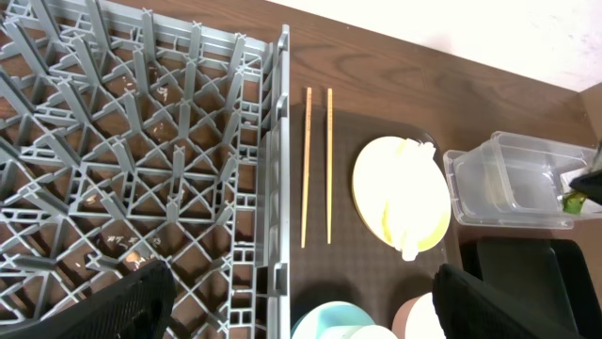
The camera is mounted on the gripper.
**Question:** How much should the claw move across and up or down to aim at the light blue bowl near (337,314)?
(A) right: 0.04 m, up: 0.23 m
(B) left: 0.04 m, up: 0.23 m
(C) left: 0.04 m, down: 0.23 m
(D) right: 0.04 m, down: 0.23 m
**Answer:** (D)

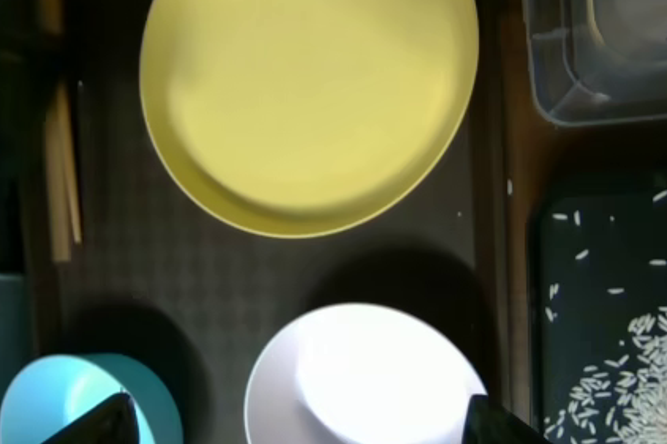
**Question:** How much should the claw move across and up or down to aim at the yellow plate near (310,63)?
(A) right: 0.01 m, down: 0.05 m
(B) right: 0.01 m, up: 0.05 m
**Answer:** (B)

